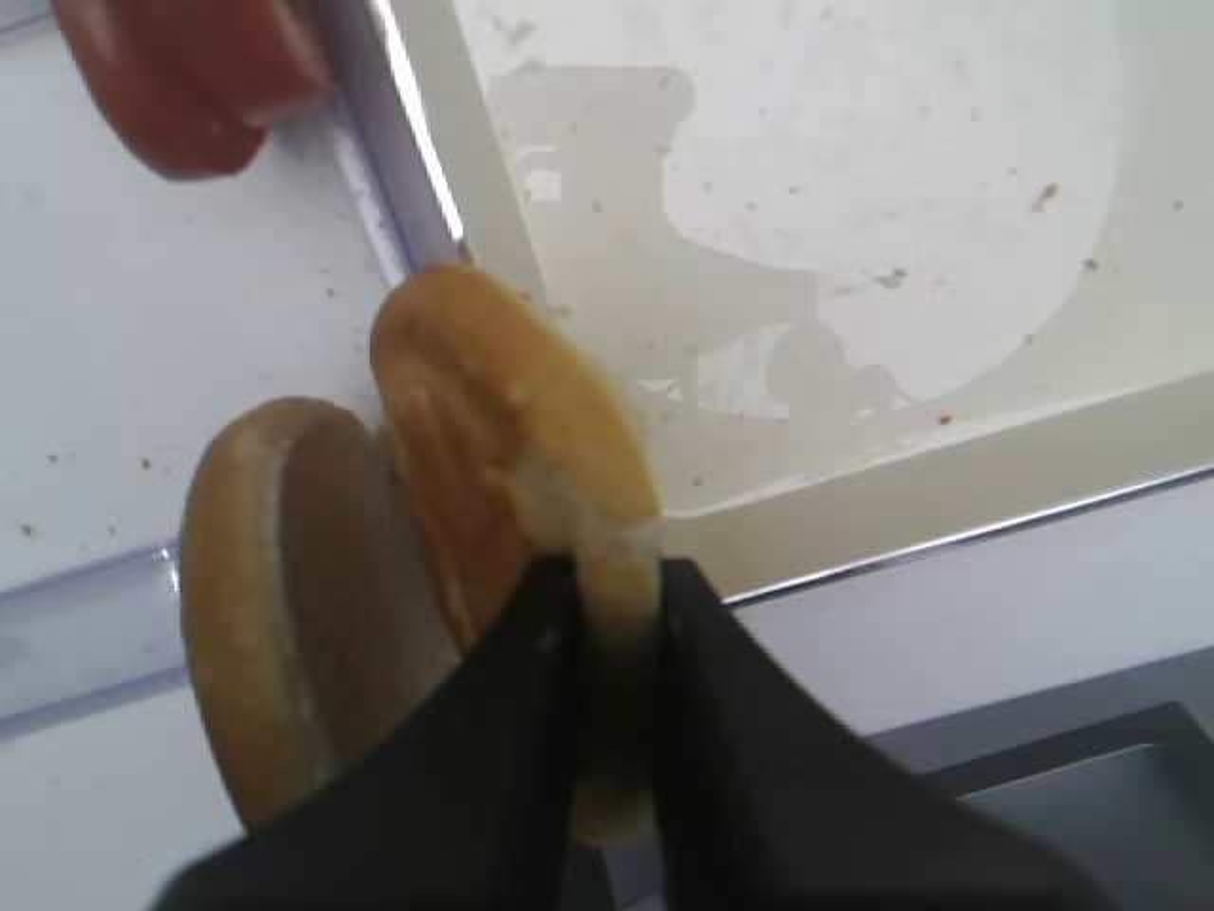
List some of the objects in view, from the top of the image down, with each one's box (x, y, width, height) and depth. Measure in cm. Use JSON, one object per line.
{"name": "red object", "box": [53, 0, 213, 180], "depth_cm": 13.3}
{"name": "red object", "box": [144, 0, 184, 125], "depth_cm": 12.9}
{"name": "white tray", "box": [393, 0, 821, 594], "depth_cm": 19.4}
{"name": "white tray", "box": [0, 2, 406, 719], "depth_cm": 19.6}

